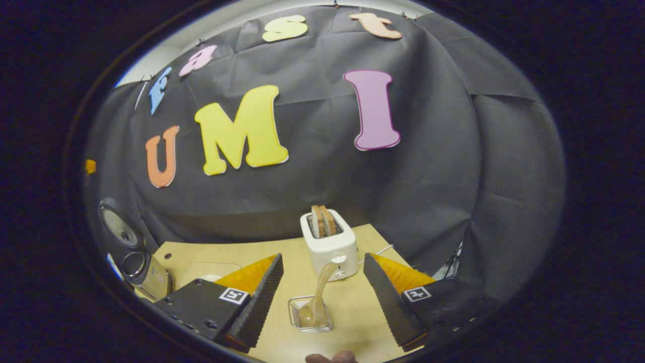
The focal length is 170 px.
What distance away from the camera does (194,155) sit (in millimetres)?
496

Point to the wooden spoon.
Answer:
(317, 303)

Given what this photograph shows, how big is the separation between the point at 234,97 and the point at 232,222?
1.747 feet

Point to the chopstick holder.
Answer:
(295, 323)

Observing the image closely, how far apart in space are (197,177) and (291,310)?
61.5 cm

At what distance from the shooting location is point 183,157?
19.61 inches

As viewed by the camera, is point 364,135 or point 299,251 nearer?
point 364,135

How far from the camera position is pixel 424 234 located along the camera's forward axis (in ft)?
1.79

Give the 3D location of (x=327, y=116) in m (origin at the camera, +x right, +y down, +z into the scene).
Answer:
(0.024, -0.266, 0.436)

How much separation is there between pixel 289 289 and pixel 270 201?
326 millimetres

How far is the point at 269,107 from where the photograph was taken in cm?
43.2

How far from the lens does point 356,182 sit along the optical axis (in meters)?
0.53

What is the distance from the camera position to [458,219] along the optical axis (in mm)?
457

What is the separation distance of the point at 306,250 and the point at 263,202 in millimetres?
244

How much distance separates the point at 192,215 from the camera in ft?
1.86

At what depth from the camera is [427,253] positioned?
559 millimetres

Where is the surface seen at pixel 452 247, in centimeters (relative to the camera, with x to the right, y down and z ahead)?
(56.9, 24.6, 50.0)
